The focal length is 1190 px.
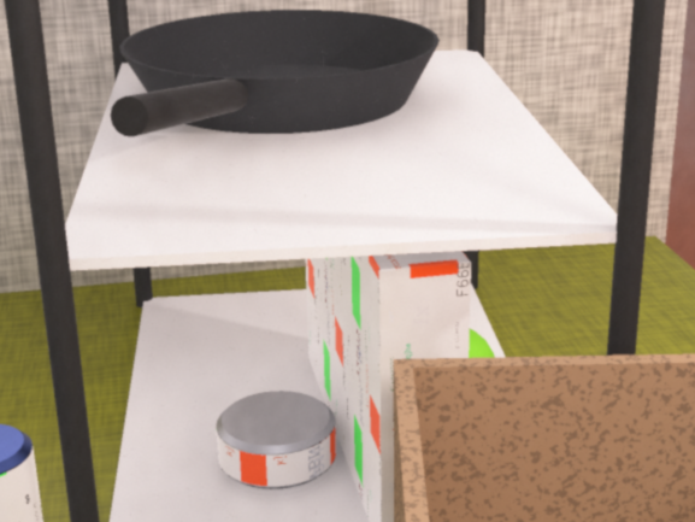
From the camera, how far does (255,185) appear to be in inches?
28.95

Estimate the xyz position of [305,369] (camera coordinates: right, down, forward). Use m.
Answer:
(-0.035, 0.090, 0.993)

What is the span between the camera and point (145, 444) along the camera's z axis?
2.918ft

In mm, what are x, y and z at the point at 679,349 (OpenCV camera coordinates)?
(289, 76, 1029)

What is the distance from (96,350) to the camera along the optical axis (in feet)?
3.437

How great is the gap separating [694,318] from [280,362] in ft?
1.257

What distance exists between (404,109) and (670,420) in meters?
0.336

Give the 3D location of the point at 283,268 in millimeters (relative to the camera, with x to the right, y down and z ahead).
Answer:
(-64, 7, 1209)

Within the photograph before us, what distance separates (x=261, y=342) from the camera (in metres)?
1.040

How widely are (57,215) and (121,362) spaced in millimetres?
428

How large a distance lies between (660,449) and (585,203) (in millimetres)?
147

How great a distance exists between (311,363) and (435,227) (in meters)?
0.357

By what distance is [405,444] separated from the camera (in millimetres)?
573

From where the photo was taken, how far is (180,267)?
3.897 feet

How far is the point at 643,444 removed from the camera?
0.664 m

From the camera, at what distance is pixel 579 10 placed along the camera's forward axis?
1162 mm

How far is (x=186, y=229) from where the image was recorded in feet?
2.189

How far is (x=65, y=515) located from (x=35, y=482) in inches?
6.70
